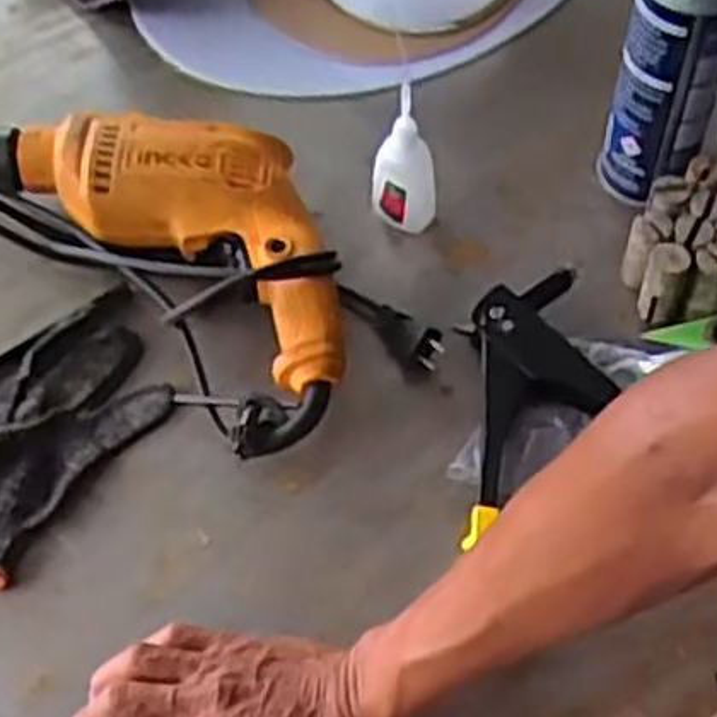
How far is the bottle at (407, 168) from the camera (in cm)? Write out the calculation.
Endpoints: (404, 81), (404, 234)
Real span ~ 10.0 cm
Span in the image = 234 - 81 = 153 px
Focal length ~ 1150 px
Depth = focal length * real span / span in the image = 1150 * 10.0 / 153 = 75.2 cm
